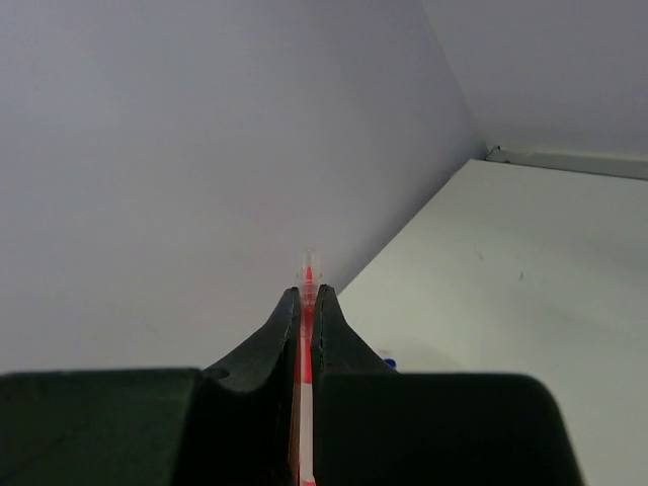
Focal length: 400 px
how much deeper in the frame is point (x=301, y=262) than point (x=195, y=27)
(Unit: centimetres) Tell me briefly.
Answer:
About 11.2cm.
If I'm looking through this camera, how far away is point (x=531, y=154) (centimetres)? Tell me briefly.
Answer:
Approximately 50.1cm.
What's the 3D distance point (x=78, y=89) to point (x=195, y=27) (centimetres)? Tell me briefly.
Answer:
Best guess: 11.9cm.
What is the distance between the camera and point (x=140, y=318) (centimetres)? Tell me briefly.
Answer:
Around 41.8cm.
Tell me how far it is between point (x=301, y=262) and point (x=329, y=264). (Unit: centimetres) Tell me briefly.
Answer:
I'd say 4.0cm.
